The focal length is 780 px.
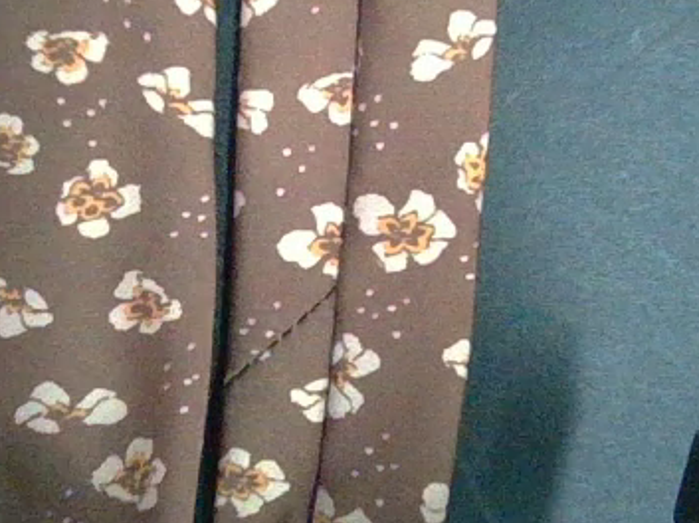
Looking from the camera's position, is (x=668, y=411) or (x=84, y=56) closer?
(x=84, y=56)

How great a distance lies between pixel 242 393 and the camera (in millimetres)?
105

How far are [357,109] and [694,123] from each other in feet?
0.172

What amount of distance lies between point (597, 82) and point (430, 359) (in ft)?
0.158

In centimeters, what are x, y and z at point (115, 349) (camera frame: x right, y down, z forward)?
(-2.9, 1.1, 9.6)

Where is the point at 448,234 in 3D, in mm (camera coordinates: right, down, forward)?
(13, -4, 104)

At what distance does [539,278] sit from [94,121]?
68mm

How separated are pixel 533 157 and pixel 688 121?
0.94 inches

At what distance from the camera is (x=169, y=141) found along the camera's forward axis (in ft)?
0.313

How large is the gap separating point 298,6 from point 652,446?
8.5cm

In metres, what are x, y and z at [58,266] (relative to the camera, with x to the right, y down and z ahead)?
(-0.035, 0.001, 0.093)

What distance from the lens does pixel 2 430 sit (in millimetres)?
94

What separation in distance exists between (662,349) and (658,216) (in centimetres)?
2.0

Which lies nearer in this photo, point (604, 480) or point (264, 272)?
point (264, 272)

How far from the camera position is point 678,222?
0.118 m

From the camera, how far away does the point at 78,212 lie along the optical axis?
3.64 inches

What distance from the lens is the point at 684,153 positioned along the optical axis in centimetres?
11.7

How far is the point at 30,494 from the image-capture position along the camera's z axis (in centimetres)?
9.5

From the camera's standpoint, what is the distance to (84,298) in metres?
0.094

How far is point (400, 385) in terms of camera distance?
0.106 m
